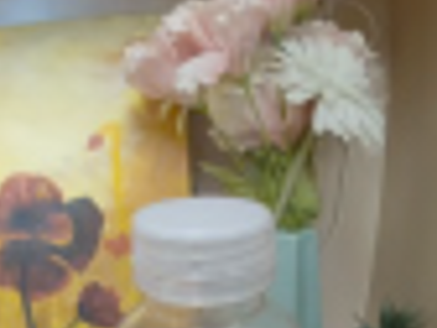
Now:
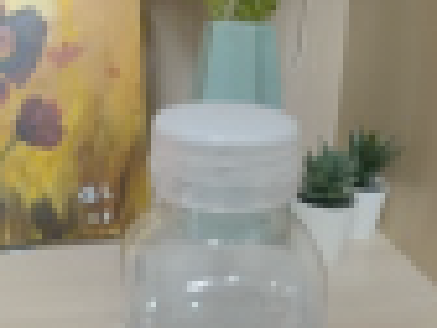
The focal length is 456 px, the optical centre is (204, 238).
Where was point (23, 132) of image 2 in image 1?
[84, 314]
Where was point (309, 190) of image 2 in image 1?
out of view
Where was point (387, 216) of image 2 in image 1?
out of view
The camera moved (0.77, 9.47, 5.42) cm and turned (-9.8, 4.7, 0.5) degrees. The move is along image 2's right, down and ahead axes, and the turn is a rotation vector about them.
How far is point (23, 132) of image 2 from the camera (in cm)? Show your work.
Match in image 1: (84, 314)
Lens distortion: too large to triangulate
Estimated depth ≈ 37.3 cm
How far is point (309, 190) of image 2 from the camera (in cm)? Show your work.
Match in image 1: out of view, so can't triangulate
Estimated depth ≈ 38.8 cm
